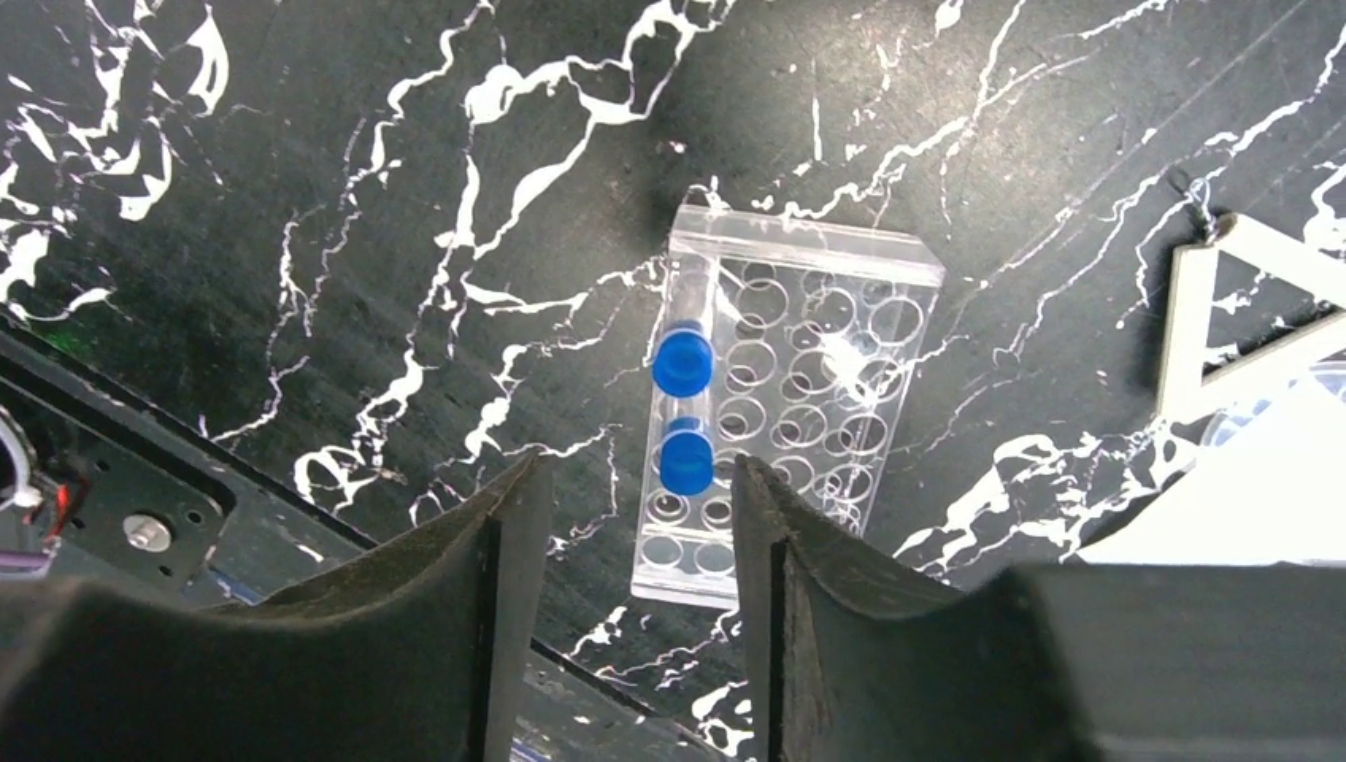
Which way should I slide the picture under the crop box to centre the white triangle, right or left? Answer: left
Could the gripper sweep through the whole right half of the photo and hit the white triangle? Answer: yes
